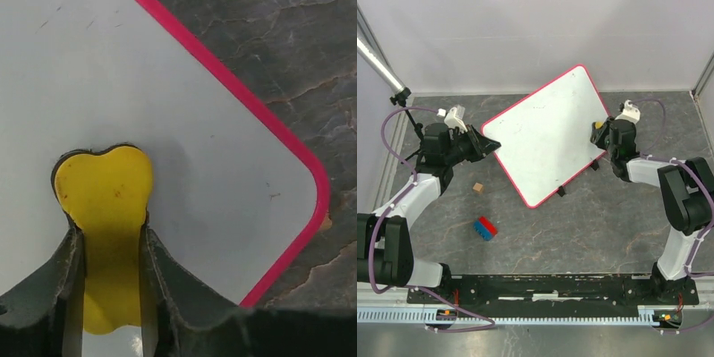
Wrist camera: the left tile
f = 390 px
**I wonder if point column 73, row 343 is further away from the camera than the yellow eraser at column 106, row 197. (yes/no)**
No

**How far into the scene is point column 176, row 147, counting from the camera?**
The depth is 16.3 cm.

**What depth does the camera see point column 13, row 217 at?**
It's roughly 14.9 cm from the lens.

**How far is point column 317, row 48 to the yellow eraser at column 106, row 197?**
Around 16.2 cm, point to point.

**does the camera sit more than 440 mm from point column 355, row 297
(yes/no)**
No

